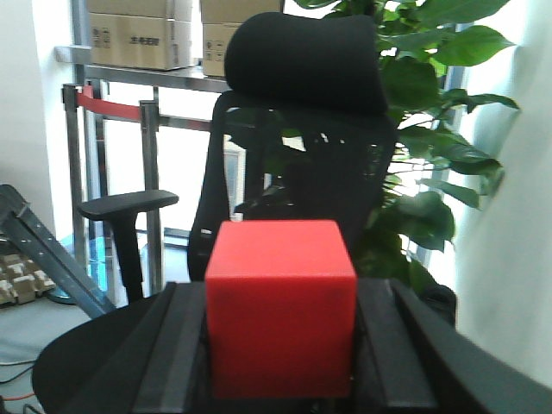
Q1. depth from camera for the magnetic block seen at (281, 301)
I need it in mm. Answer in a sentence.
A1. The magnetic block seen at (281, 301) sits 88 mm from the camera.

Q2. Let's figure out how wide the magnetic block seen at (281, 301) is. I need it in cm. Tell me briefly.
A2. The magnetic block seen at (281, 301) is roughly 3.2 cm across.

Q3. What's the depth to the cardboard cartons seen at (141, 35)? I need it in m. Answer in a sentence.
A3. The estimated depth of the cardboard cartons seen at (141, 35) from the camera is 1.359 m.

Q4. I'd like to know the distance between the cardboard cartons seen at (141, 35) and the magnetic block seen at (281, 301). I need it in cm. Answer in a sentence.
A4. distance from the cardboard cartons seen at (141, 35) to the magnetic block seen at (281, 301) is roughly 143.8 cm

